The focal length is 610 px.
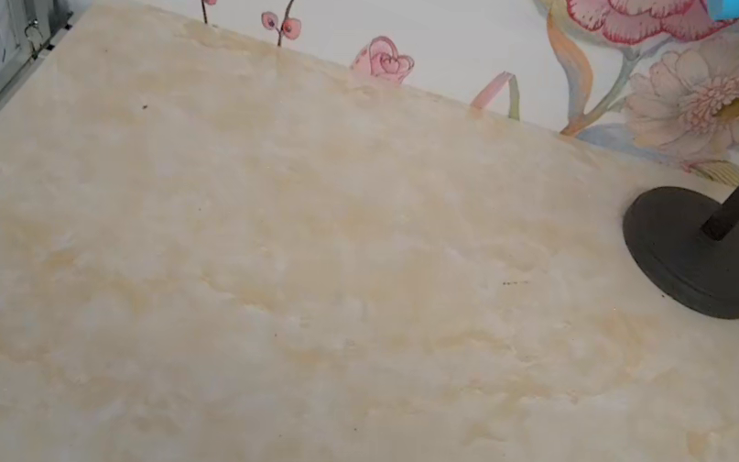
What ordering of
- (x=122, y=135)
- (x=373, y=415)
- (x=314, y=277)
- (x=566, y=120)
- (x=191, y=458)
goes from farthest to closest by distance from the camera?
(x=566, y=120) → (x=122, y=135) → (x=314, y=277) → (x=373, y=415) → (x=191, y=458)

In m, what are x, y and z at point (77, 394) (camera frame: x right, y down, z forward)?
(-0.143, 0.075, 0.293)

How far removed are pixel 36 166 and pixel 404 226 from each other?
236 millimetres

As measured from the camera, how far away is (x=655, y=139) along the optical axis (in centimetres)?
52.9

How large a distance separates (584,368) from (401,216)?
14.9cm

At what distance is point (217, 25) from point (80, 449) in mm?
349

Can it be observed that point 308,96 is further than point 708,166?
No

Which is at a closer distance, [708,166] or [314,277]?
[314,277]

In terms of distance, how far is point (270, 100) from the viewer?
0.47 metres

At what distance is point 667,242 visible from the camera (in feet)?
1.49

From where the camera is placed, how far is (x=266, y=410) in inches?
12.28

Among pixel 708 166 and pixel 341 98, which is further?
pixel 708 166

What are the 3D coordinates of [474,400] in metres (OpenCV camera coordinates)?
(0.059, 0.090, 0.346)

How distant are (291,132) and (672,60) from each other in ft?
0.96

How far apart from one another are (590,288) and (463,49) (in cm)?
20.2

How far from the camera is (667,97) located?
1.650ft

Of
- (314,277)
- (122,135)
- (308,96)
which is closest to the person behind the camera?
(314,277)

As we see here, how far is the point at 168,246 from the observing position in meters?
0.36

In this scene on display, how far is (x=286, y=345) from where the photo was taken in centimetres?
33.9

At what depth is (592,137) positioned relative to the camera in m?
0.54

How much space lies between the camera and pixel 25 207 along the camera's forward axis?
0.36 metres

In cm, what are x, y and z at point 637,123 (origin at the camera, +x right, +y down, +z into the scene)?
(22.2, -8.2, 52.3)

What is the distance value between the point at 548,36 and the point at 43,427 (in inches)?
16.53
